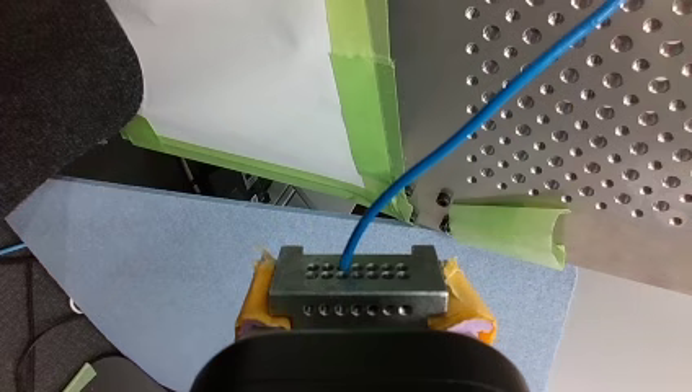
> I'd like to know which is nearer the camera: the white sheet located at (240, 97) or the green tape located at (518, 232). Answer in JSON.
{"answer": "green tape"}
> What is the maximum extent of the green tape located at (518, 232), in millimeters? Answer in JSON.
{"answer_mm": 76}
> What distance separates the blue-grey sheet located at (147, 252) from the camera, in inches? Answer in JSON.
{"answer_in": 21.9}
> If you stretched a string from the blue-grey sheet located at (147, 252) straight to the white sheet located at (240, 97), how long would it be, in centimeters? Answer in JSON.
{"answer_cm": 25.6}
